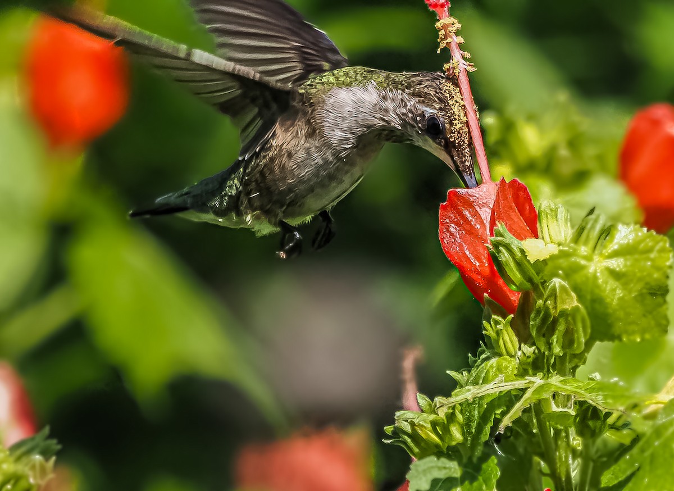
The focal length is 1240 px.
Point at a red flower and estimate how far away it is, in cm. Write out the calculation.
Position in the image: (478, 228)
Edges: (477, 299), (491, 182)
Span in the image = sqrt((491 - 477)^2 + (299 - 182)^2) = 118 px
Physical span: about 2.0 cm
Depth = focal length * physical span / span in the image = 1240 * 2.0 / 118 = 21.0 cm
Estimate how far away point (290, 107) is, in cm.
29.3
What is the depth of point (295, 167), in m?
0.289
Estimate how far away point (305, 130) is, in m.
0.291
